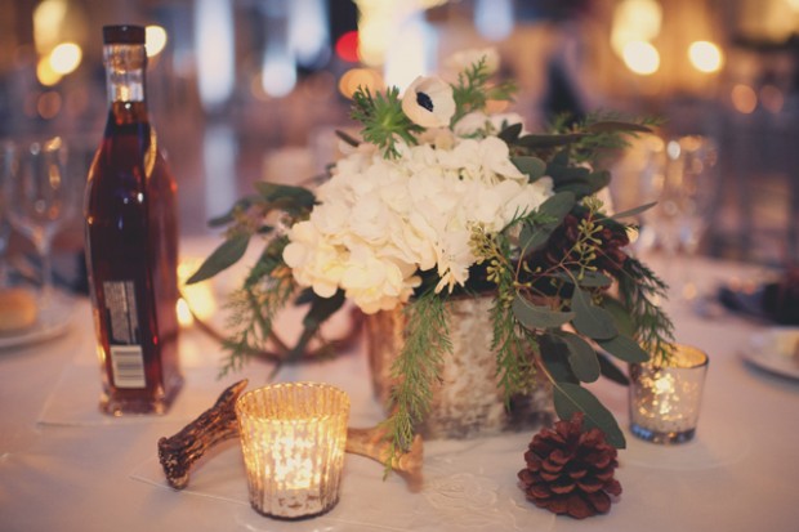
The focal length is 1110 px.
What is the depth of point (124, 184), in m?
0.800
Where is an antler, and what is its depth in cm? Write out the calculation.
Pixel: (228, 428)
Edges: (161, 438), (422, 446)
Size in the image = √((422 − 161)² + (446 − 438)²) = 261 px
True size ≈ 16.9 cm
Depth = focal length × true size / size in the image = 1110 × 16.9 / 261 = 71.9 cm
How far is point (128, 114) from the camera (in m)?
0.811
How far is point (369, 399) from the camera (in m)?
0.867
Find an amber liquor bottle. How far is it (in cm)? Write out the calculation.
Pixel: (130, 242)
Edges: (123, 26), (142, 412)
Size in the image = √((142 − 123)² + (412 − 26)²) = 386 px
True size ≈ 28.1 cm
Depth = focal length × true size / size in the image = 1110 × 28.1 / 386 = 80.8 cm
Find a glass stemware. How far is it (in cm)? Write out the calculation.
Pixel: (688, 200)
Edges: (682, 295), (693, 135)
Size in the image = √((693 − 682)² + (295 − 135)²) = 160 px
True size ≈ 16.2 cm
Depth = focal length × true size / size in the image = 1110 × 16.2 / 160 = 112.4 cm
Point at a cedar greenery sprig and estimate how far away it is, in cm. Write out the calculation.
Pixel: (416, 369)
Edges: (388, 472), (433, 293)
Size in the image = √((433 − 388)² + (472 − 293)²) = 185 px
True size ≈ 12.0 cm
Depth = focal length × true size / size in the image = 1110 × 12.0 / 185 = 72.0 cm
